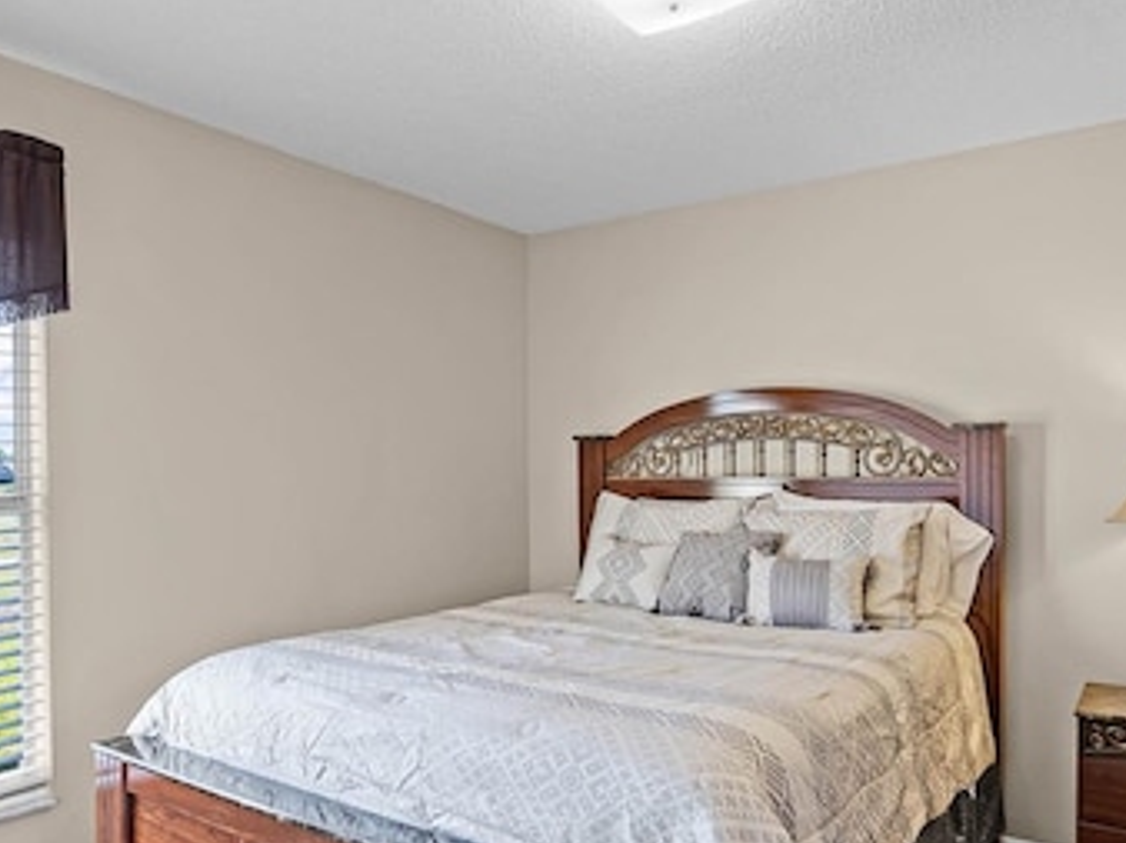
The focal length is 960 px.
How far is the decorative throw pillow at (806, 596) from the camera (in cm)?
313.9
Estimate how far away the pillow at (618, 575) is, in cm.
367.6
